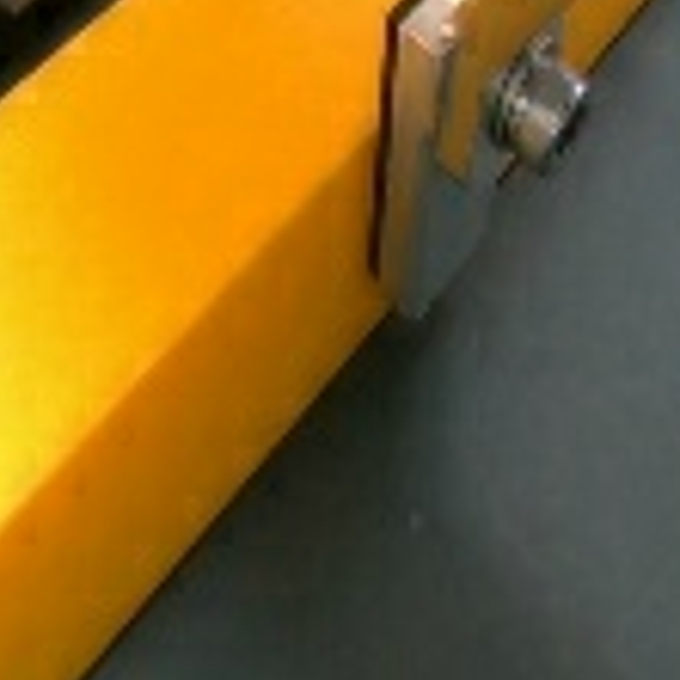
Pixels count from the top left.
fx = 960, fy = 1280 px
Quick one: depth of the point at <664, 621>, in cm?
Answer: 13.6 centimetres.
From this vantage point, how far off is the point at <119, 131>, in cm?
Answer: Depth: 11.7 centimetres.
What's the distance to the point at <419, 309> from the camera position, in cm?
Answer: The camera is 13.4 centimetres from the point at <419, 309>.
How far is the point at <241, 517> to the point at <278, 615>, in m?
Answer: I get 0.012 metres.
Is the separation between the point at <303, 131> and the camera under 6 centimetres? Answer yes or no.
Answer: No.
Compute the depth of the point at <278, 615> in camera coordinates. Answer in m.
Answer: About 0.132 metres from the camera.
